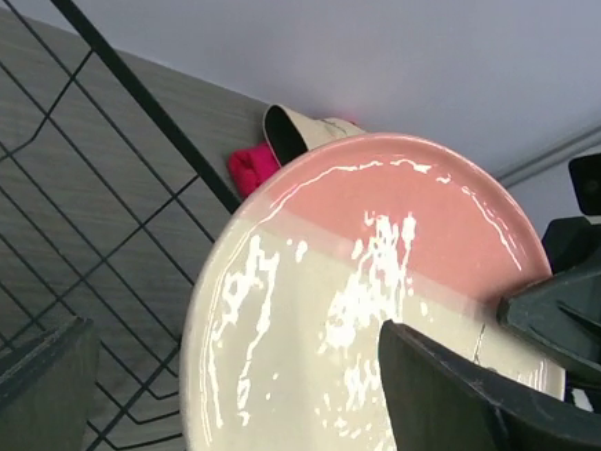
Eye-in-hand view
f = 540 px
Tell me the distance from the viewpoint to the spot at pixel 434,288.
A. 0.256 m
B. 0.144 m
A
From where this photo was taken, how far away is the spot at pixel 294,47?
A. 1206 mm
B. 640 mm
B
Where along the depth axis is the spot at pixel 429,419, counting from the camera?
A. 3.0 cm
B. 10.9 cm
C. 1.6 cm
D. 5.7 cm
B
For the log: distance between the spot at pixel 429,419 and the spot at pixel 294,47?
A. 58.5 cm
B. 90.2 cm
A
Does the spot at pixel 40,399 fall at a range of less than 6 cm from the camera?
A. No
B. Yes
A
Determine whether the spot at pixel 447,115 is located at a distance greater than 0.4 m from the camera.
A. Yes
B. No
A
